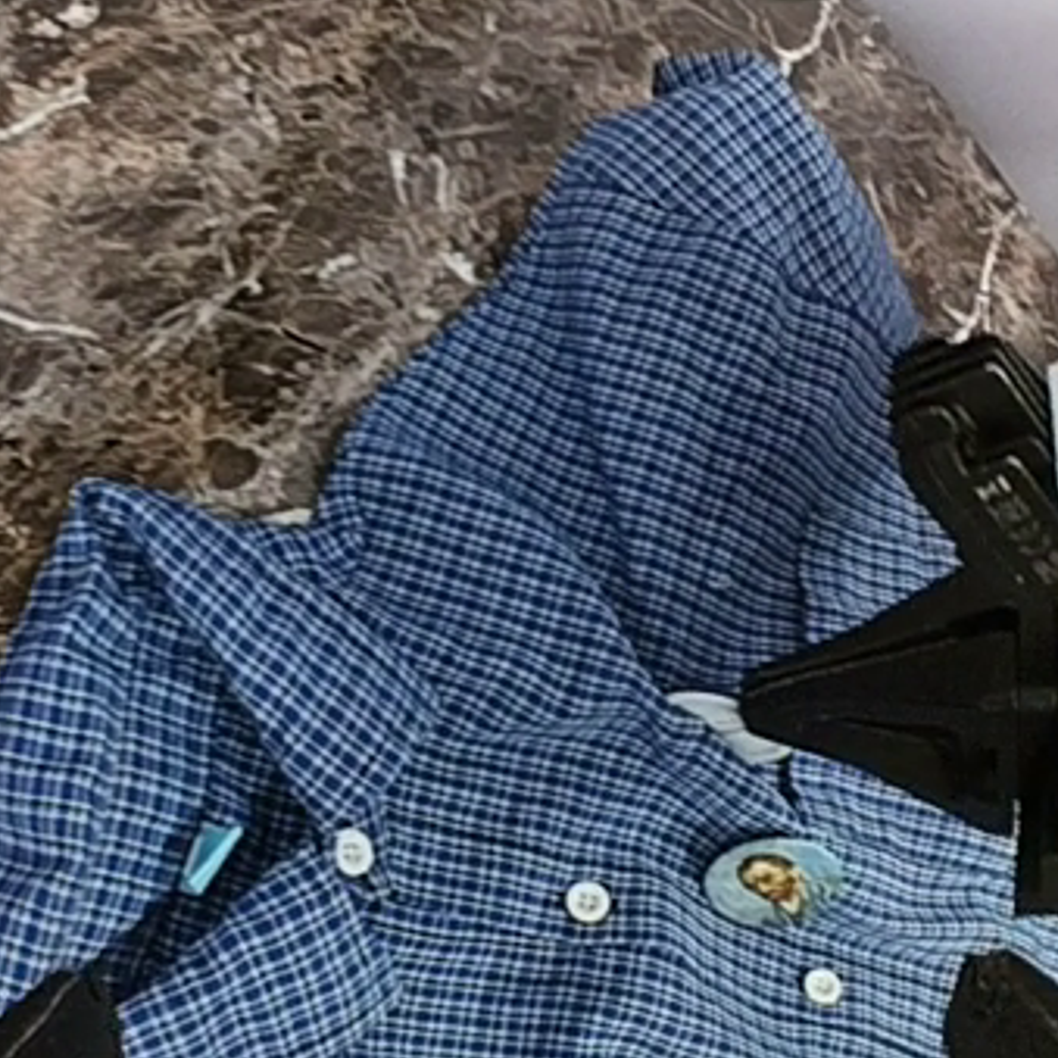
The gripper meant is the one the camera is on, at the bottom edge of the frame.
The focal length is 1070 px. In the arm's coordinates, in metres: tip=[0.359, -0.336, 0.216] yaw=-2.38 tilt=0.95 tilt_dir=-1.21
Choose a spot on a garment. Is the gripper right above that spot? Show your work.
Garment: at (625, 491)
Going straight down, the gripper lands at: (174, 974)
Gap right in the picture: about 0.120 m
Gap up in the picture: about 0.139 m
Picture right, in the arm's axes = (cos(yaw), sin(yaw)) = (cos(-2.38), sin(-2.38)) = (-0.724, -0.690)
Picture up, in the arm's axes = (-sin(yaw), cos(yaw)) = (0.690, -0.724)
Move = gap right * picture right + gap up * picture up = 0.120 * (-0.724, -0.690) + 0.139 * (0.690, -0.724) = (0.009, -0.183) m
Goal = tip + move = (0.359, -0.336) + (0.009, -0.183) = (0.368, -0.519) m
Length of the move = sqrt(0.009^2 + (-0.183)^2) = 0.183 m
Lined up (within 0.02 m)? 0.183 >= 0.02, so no
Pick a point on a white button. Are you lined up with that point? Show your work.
White button: at (585, 897)
Going straight down, the gripper lands at: (174, 974)
Gap right in the picture: about 0.118 m
Gap up in the picture: about 0.022 m
Picture right, in the arm's axes = (cos(yaw), sin(yaw)) = (cos(-2.38), sin(-2.38)) = (-0.724, -0.690)
Picture up, in the arm's axes = (-sin(yaw), cos(yaw)) = (0.690, -0.724)
Move = gap right * picture right + gap up * picture up = 0.118 * (-0.724, -0.690) + 0.022 * (0.690, -0.724) = (-0.070, -0.097) m
Goal = tip + move = (0.359, -0.336) + (-0.070, -0.097) = (0.289, -0.433) m
Length of the move = sqrt((-0.070)^2 + (-0.097)^2) = 0.120 m
Lined up (within 0.02 m)? 0.120 >= 0.02, so no
